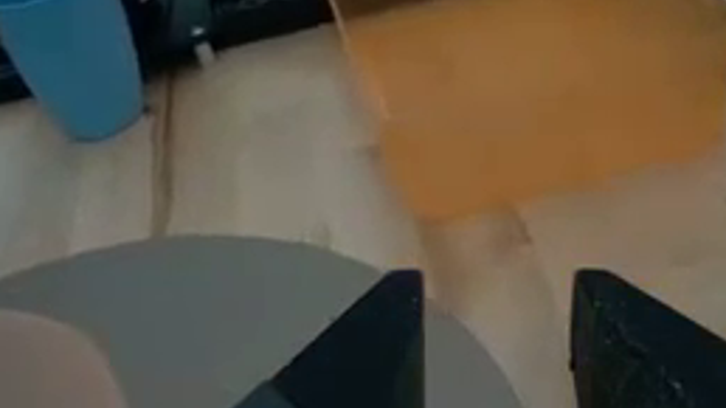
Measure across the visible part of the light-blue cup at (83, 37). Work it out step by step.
True span ≈ 7.0 cm
Opposite edges: (20, 70), (125, 17)
Span in pixels = √((125 − 20)² + (70 − 17)²) = 118 px
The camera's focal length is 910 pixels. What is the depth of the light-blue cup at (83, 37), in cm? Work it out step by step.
Depth = focal length × true span ÷ span in pixels = 910 × 7.0 ÷ 118 = 54.0 cm
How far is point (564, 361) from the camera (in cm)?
37.0
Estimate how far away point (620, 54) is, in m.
0.555
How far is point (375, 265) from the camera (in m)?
0.436
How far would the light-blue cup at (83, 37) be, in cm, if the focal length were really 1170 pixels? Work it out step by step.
Depth = focal length × true span ÷ span in pixels = 1170 × 7.0 ÷ 118 = 69.4 cm
